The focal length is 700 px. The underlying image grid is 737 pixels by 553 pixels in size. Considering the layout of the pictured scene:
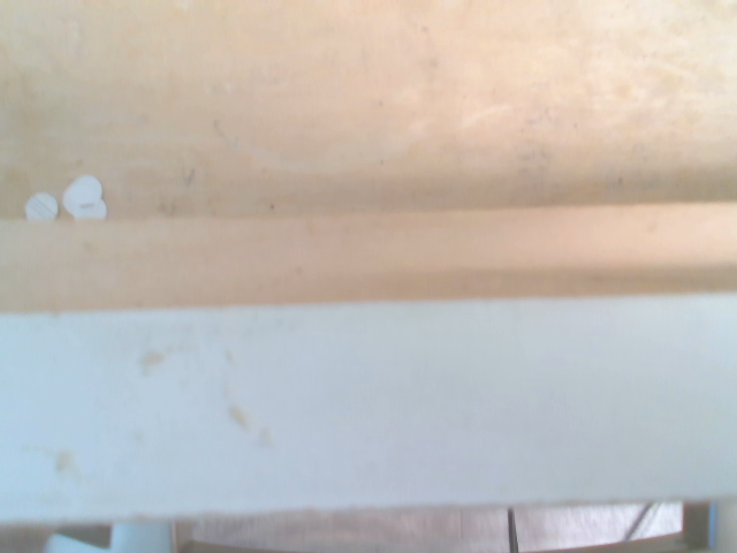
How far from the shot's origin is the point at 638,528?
90.7 centimetres

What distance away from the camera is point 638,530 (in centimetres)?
90.6
